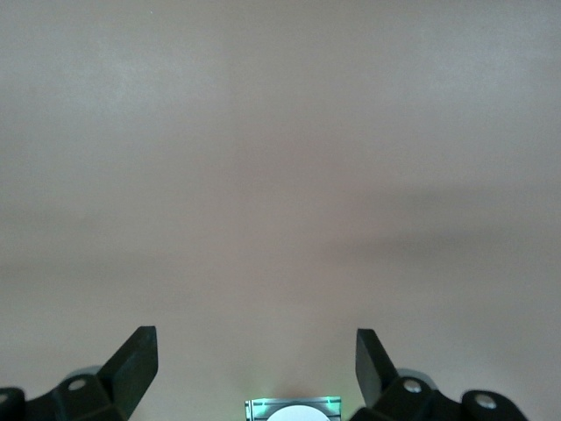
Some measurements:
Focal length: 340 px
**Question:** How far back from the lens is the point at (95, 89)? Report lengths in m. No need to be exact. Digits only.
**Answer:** 0.53

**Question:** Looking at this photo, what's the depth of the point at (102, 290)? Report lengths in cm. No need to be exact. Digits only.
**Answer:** 62

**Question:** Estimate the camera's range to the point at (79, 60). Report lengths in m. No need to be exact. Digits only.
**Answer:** 0.51

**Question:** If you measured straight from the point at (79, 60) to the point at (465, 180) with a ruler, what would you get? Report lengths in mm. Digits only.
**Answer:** 649

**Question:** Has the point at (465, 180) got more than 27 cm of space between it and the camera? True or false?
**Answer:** True.

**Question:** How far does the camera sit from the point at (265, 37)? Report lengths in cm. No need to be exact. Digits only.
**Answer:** 51

